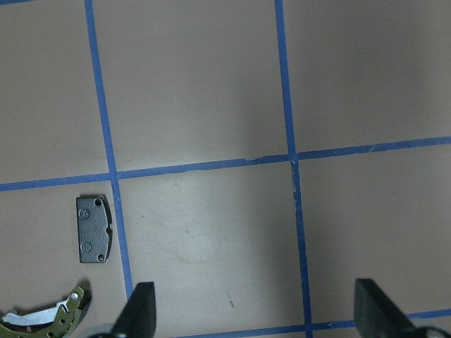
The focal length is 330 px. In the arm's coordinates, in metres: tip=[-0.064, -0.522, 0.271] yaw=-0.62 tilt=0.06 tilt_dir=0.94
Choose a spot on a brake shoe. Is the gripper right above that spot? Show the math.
Brake shoe: at (43, 321)
Where the gripper would land: (238, 202)
Offset right in the picture: about -0.269 m
Offset up in the picture: about -0.155 m
Picture right, in the arm's axes = (cos(yaw), sin(yaw)) = (cos(-0.62), sin(-0.62)) = (0.814, -0.581)
Picture up, in the arm's axes = (-sin(yaw), cos(yaw)) = (0.581, 0.814)
Move = offset right * picture right + offset up * picture up = -0.269 * (0.814, -0.581) + (-0.155) * (0.581, 0.814) = (-0.309, 0.030) m
Goal = tip + move = (-0.064, -0.522) + (-0.309, 0.030) = (-0.373, -0.492) m
Distance to move = sqrt((-0.309)^2 + 0.030^2) = 0.310 m
Lined up (within 0.02 m)? 0.310 >= 0.02, so no
